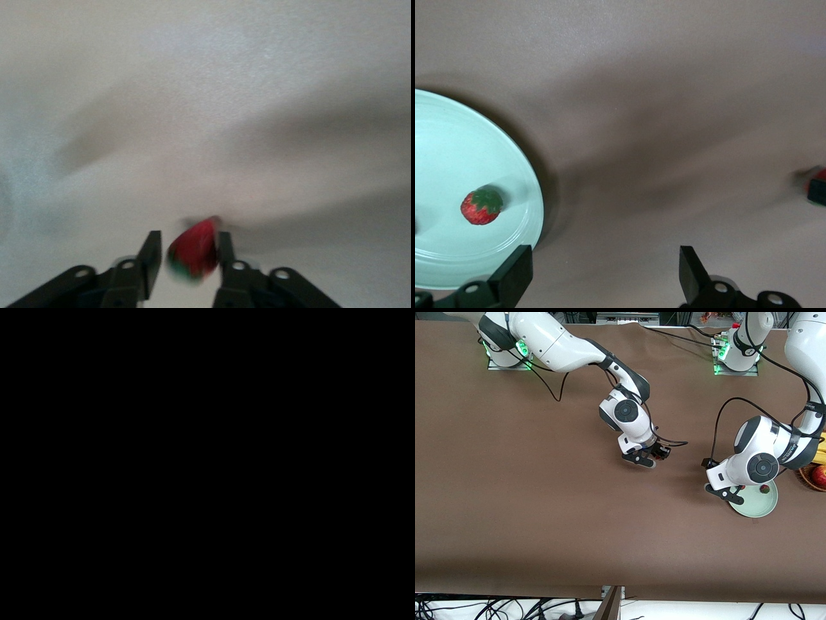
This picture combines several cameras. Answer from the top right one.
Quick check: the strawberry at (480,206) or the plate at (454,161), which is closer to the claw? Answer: the strawberry
